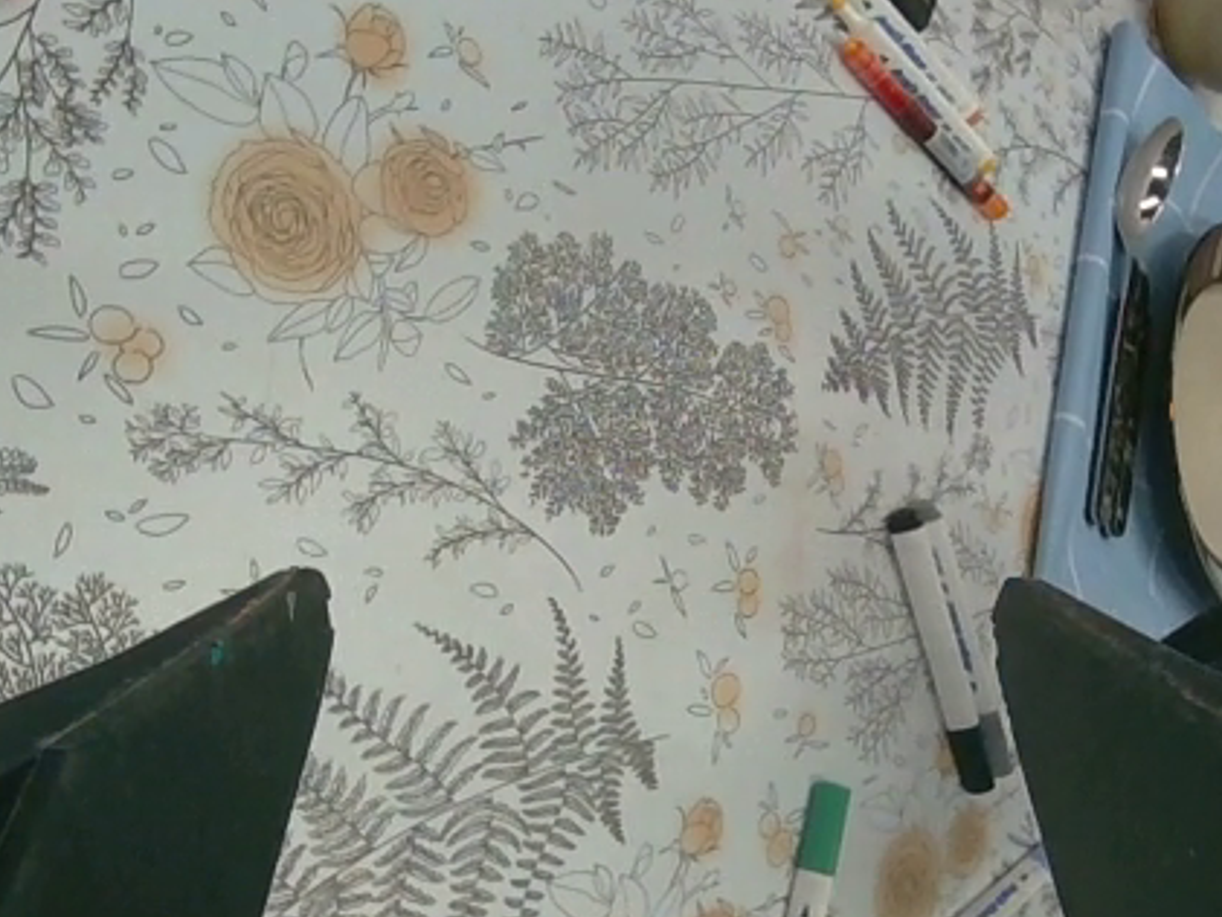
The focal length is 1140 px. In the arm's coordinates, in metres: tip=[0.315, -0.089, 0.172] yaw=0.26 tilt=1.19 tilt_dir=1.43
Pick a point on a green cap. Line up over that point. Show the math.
Green cap: pixel (825, 813)
Spot straight below the gripper: (199, 607)
Gap right in the image ~ 0.215 m
Gap up in the image ~ -0.067 m
Image right, in the arm's axes = (cos(yaw), sin(yaw)) = (cos(0.26), sin(0.26)) = (0.966, 0.257)
Image up, in the arm's axes = (-sin(yaw), cos(yaw)) = (-0.257, 0.966)
Move = gap right * image right + gap up * image up = 0.215 * (0.966, 0.257) + (-0.067) * (-0.257, 0.966) = (0.225, -0.009) m
Goal = tip + move = (0.315, -0.089) + (0.225, -0.009) = (0.540, -0.098) m
Distance to move = sqrt(0.225**2 + (-0.009)**2) = 0.225 m
Lined up before the move (within 0.02 m)? 0.225 >= 0.02, so no
